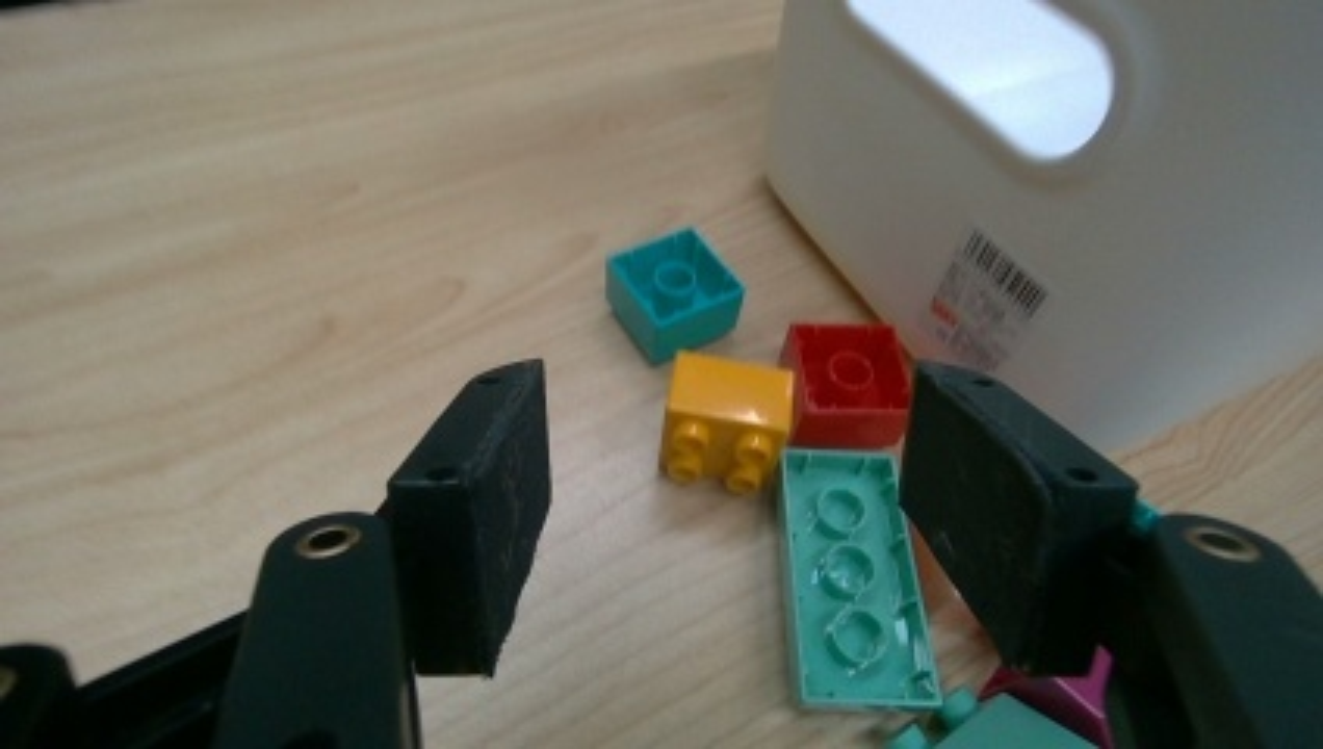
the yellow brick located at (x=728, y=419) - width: 3 cm
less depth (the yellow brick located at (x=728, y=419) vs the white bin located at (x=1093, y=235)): The white bin
